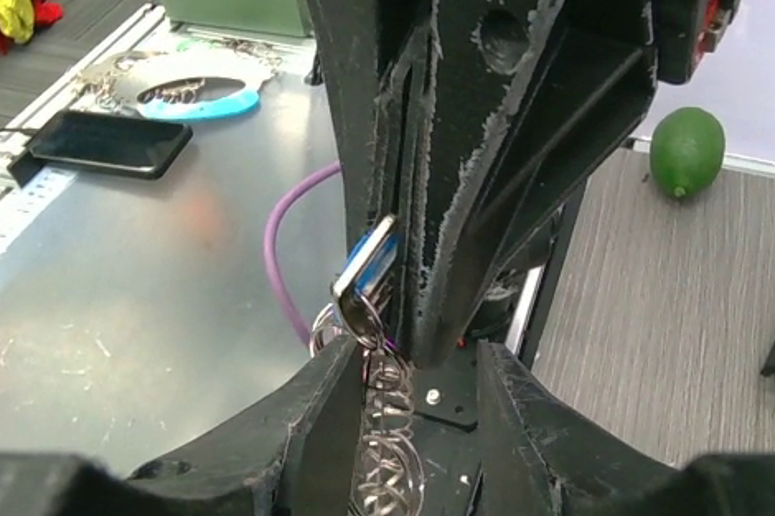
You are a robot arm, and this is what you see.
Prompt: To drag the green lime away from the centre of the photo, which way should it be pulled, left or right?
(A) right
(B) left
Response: (A) right

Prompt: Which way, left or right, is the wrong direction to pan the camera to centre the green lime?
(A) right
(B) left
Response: (B) left

